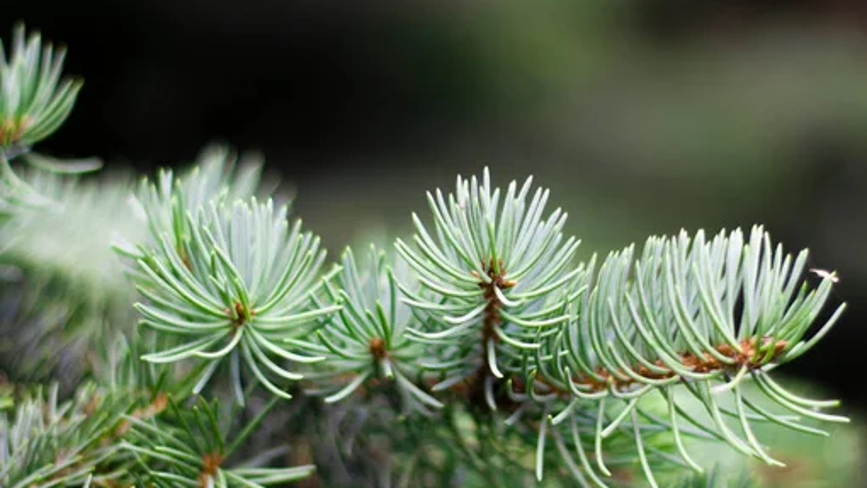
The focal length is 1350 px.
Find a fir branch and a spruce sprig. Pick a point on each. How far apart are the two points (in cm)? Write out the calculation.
Fir branch: at (487, 284), depth ~ 28.4 cm
Spruce sprig: at (233, 291), depth ~ 28.5 cm
Difference in the image plane ~ 5.4 cm
Depth difference = 28.5 - 28.4 = 0.1 cm
Distance = sqrt(difference in the image plane**2 + depth difference**2) = sqrt(5.4**2 + 0.1**2) = 5.4 cm
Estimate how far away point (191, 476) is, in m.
0.300
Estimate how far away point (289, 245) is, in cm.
29.6
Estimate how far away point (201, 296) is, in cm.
28.7
